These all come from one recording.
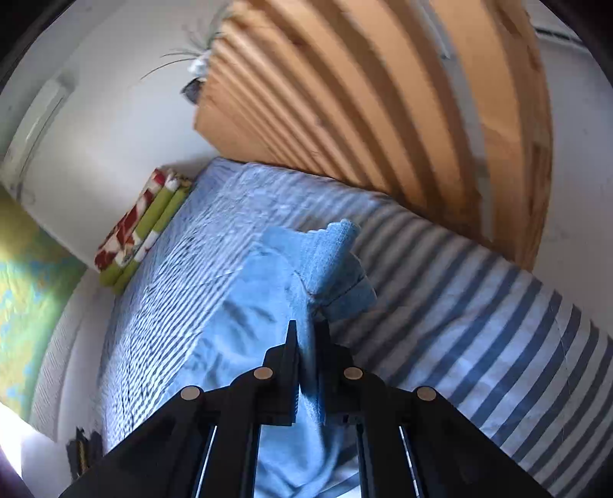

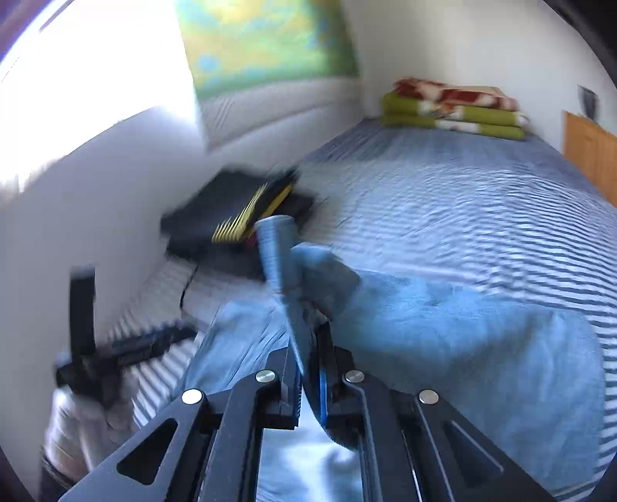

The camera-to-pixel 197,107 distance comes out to 18.8 inches.
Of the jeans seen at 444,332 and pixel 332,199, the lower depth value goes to the jeans seen at 444,332.
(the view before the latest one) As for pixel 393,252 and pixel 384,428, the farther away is pixel 393,252.
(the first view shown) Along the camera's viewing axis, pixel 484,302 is 4.9 inches out.
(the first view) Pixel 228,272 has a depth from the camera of 13.6 inches.
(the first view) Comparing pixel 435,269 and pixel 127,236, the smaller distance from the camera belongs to pixel 435,269.
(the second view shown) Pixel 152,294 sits 17.7 inches from the camera.
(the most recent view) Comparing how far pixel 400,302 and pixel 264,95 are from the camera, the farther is pixel 264,95.
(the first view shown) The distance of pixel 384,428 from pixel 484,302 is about 5.0 inches.
